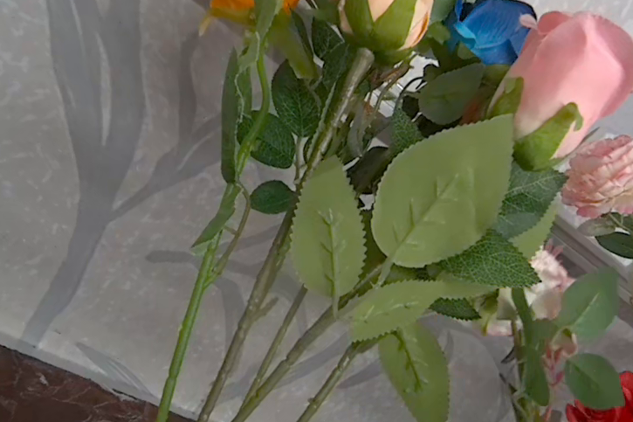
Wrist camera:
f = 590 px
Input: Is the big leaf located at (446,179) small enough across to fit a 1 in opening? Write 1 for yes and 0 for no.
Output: 0
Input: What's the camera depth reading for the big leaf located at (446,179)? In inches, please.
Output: 9.4 in.
